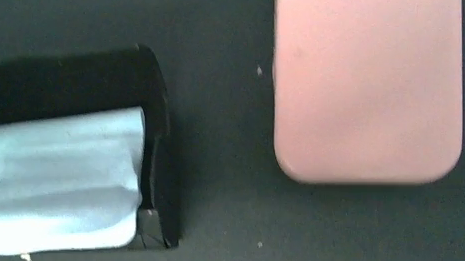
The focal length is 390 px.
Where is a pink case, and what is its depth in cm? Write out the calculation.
Pixel: (367, 68)
Opposite edges: (275, 61), (461, 61)
Apparent size = 461 − 275 = 186 px
Real size ≈ 6.8 cm
Distance = focal length × real size ÷ apparent size = 390 × 6.8 ÷ 186 = 14.3 cm
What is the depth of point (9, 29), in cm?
21.8
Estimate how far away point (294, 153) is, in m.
0.154
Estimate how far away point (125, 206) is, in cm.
16.3
